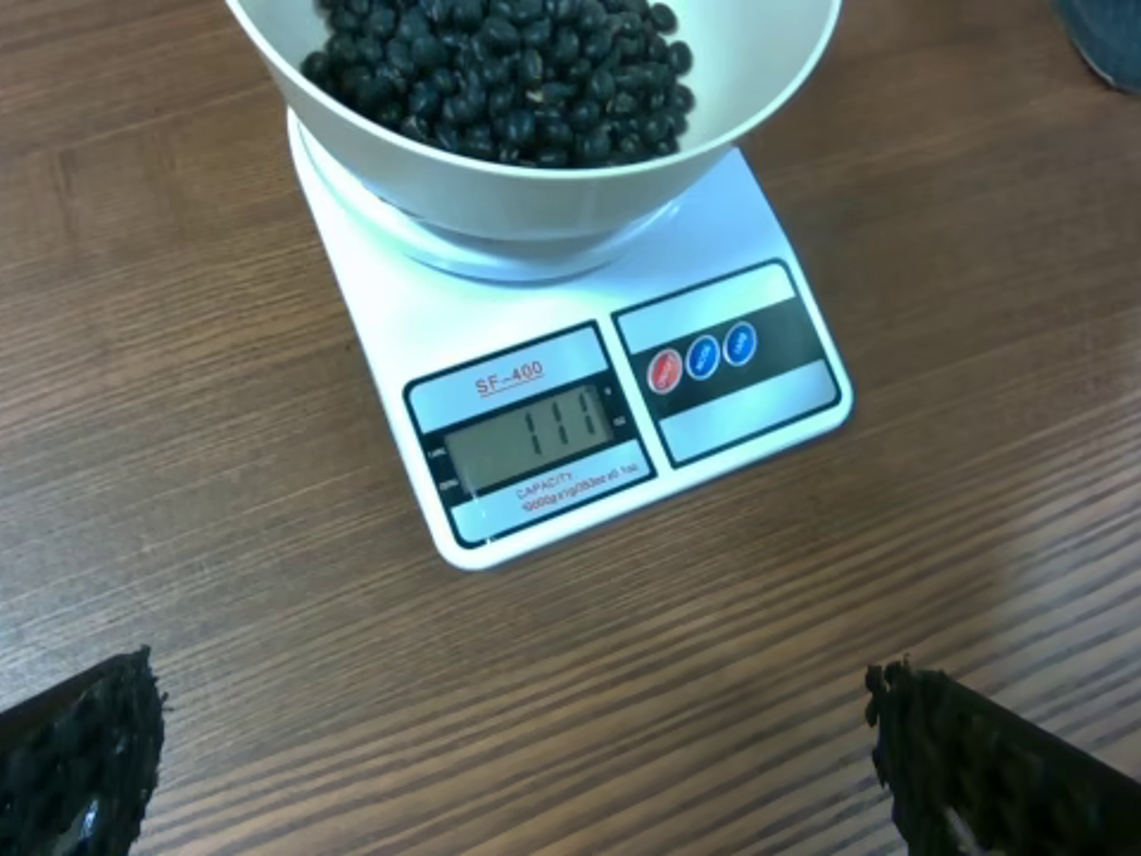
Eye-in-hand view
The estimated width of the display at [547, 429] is 2.0 cm.
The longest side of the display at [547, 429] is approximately 5.1 cm.
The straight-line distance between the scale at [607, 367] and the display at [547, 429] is 2.9 cm.
